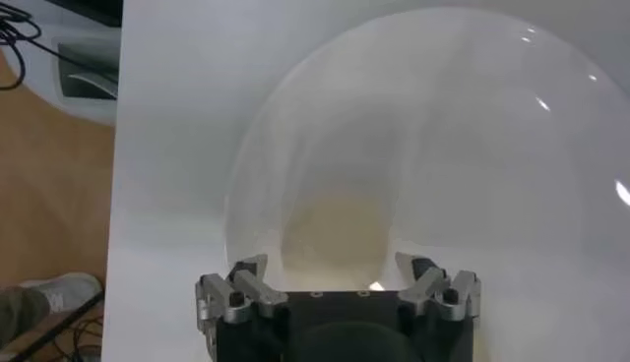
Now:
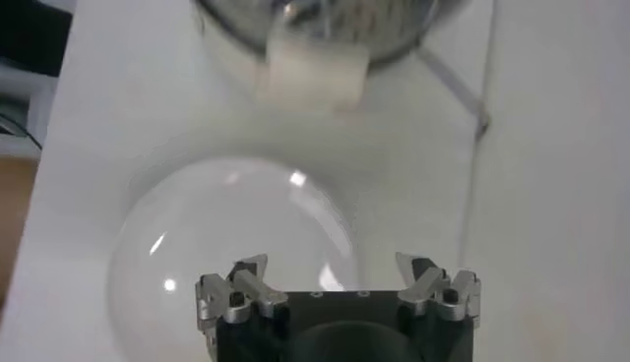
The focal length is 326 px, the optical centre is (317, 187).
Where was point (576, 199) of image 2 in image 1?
out of view
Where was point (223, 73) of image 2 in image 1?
out of view
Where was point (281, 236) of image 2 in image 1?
[504, 160]
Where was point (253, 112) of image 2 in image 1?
out of view
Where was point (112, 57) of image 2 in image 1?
out of view
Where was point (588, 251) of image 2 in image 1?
out of view
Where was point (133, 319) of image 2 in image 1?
hidden
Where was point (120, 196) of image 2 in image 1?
[236, 111]
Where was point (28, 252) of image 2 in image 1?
[124, 204]
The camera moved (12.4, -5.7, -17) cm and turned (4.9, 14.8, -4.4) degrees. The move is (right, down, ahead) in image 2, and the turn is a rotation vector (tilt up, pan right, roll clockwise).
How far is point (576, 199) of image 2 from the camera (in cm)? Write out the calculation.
Match in image 1: out of view, so can't triangulate
Depth ≈ 56.6 cm
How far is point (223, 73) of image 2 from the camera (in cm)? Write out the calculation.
Match in image 1: out of view, so can't triangulate
Depth ≈ 43.6 cm
